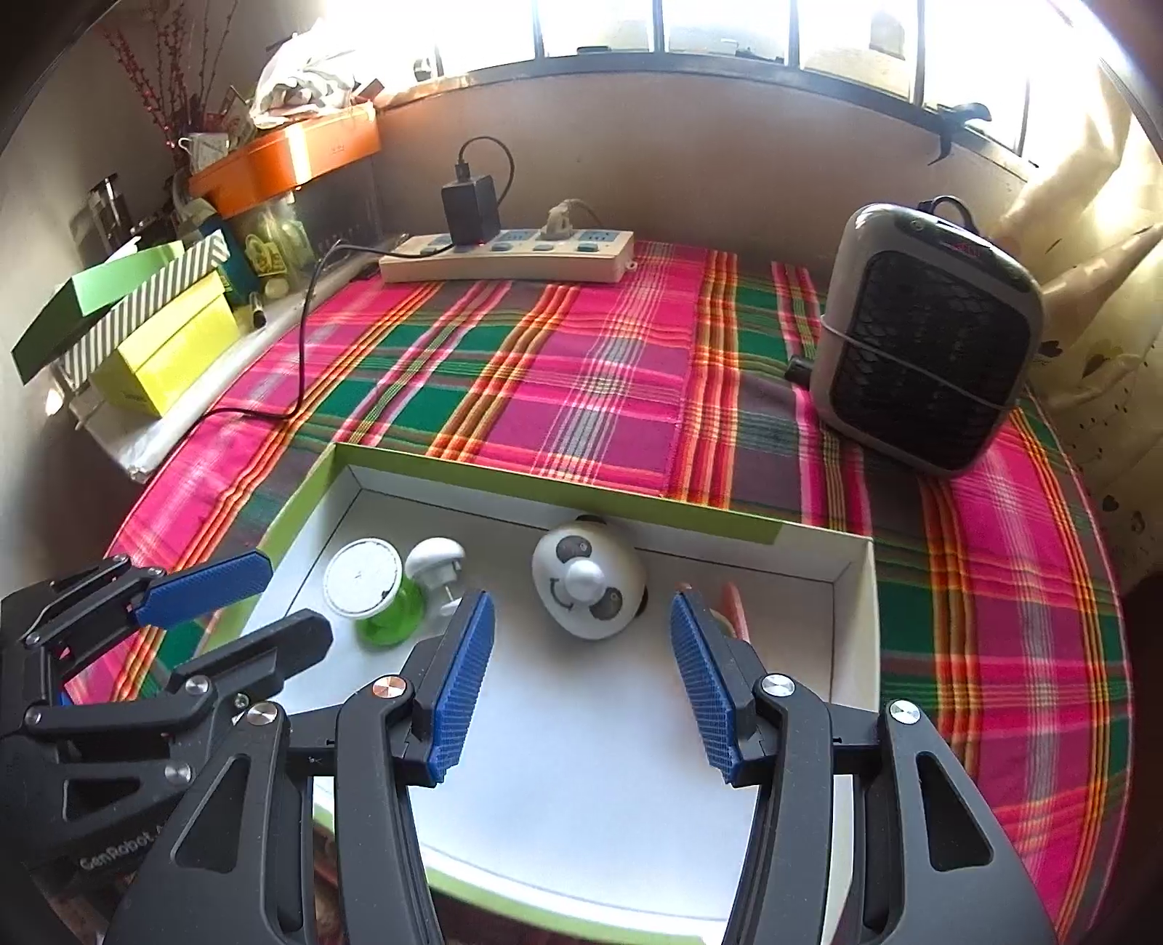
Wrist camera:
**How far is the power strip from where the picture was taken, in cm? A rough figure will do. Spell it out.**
thirty-five centimetres

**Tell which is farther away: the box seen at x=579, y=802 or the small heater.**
the small heater

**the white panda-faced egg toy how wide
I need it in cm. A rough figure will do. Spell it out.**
four centimetres

